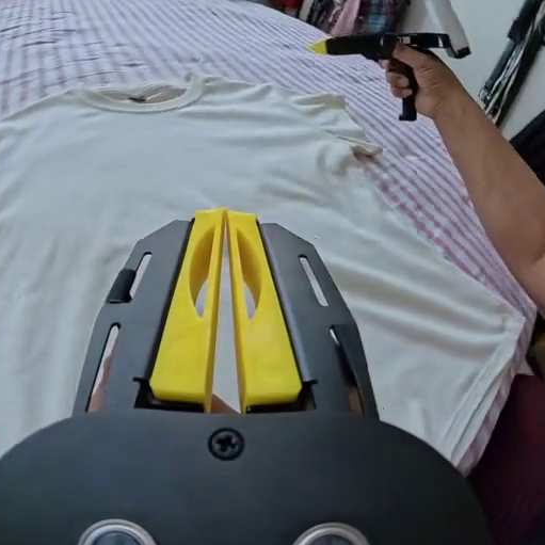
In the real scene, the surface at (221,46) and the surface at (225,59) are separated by 0.083 m, point to point.
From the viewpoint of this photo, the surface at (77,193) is 0.245 m away.
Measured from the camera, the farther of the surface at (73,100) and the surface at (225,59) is the surface at (225,59).
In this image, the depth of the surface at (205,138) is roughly 0.350 m.
